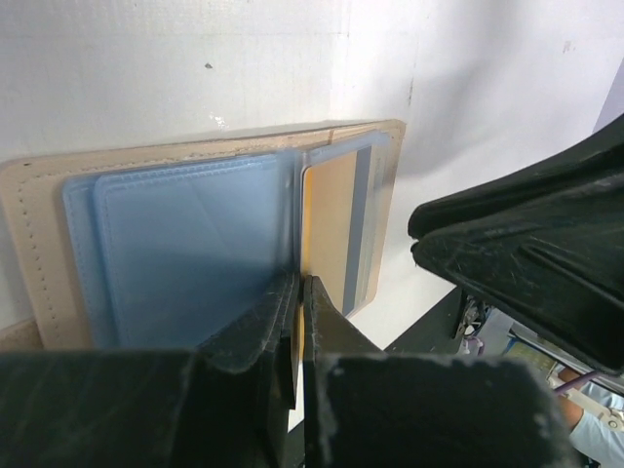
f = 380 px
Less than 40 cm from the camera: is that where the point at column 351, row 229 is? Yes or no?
yes

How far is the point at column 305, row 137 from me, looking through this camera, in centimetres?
Estimated at 14.1 cm.

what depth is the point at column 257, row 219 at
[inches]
The point at column 257, row 219 sits about 5.4 in away.

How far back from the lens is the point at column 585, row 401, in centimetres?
Somewhere near 108.4 cm.

